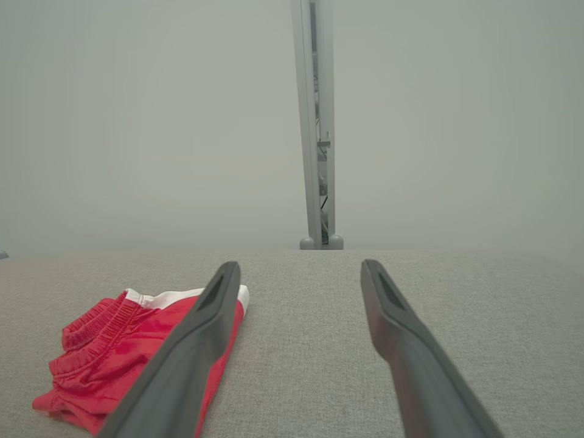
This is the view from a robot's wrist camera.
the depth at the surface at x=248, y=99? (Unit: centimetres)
That's 67.2 cm.
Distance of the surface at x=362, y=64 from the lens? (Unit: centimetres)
Roughly 62.2 cm from the viewpoint.
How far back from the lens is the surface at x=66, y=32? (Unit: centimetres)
It's about 64.8 cm away.
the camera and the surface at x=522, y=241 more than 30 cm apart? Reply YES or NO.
YES
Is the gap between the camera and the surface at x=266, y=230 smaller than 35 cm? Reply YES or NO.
NO
